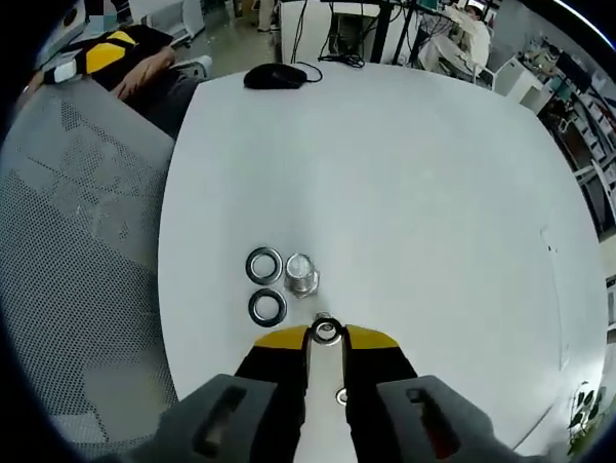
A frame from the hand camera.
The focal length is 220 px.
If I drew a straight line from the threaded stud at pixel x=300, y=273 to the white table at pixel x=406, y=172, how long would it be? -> 0.194 metres
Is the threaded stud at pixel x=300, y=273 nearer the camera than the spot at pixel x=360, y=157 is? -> yes
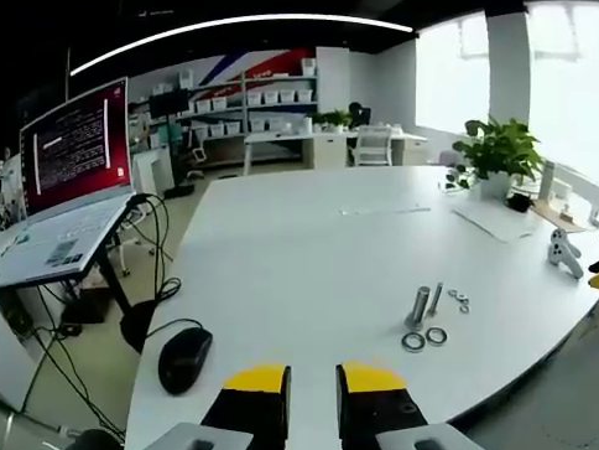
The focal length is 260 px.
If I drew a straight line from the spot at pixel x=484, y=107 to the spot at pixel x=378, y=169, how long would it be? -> 2.303 metres
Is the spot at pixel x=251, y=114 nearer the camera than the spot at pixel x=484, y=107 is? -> no
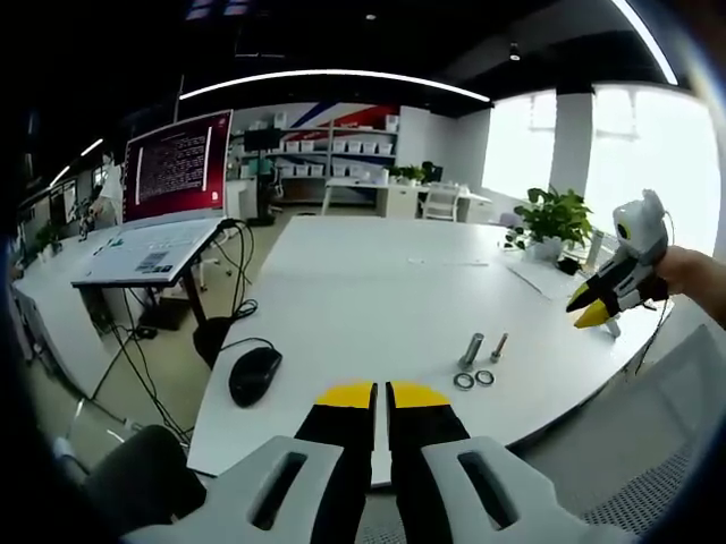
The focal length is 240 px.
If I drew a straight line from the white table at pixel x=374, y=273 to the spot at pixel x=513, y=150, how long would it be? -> 3.685 metres
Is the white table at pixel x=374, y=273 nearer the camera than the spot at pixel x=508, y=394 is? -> no
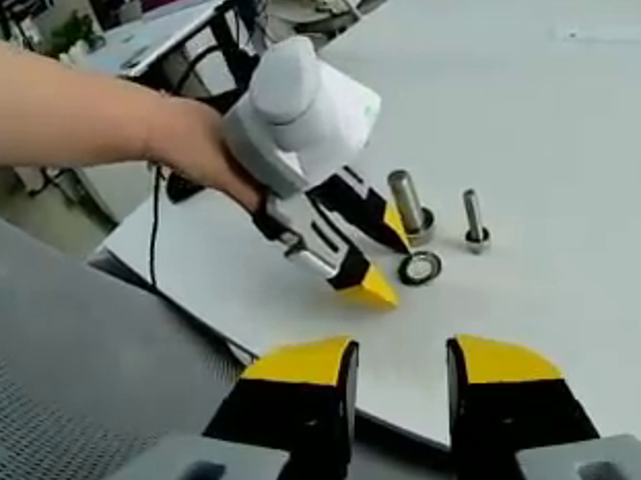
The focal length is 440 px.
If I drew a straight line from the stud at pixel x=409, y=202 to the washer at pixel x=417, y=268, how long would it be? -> 0.055 metres
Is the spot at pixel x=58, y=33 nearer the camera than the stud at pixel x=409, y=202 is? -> no
